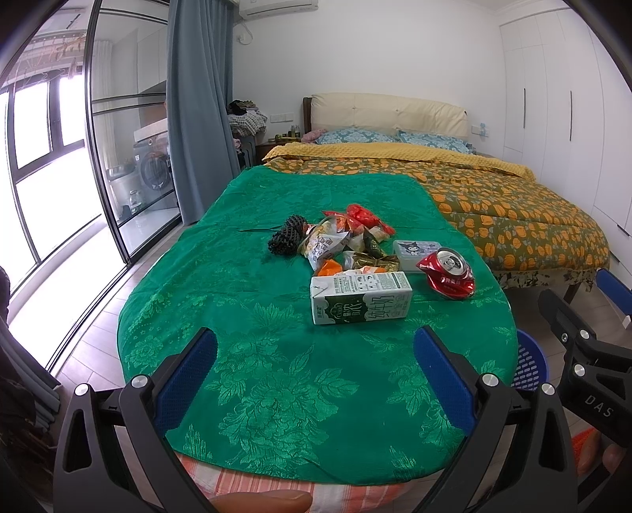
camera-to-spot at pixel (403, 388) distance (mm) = 214
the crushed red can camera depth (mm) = 302
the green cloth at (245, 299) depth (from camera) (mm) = 339
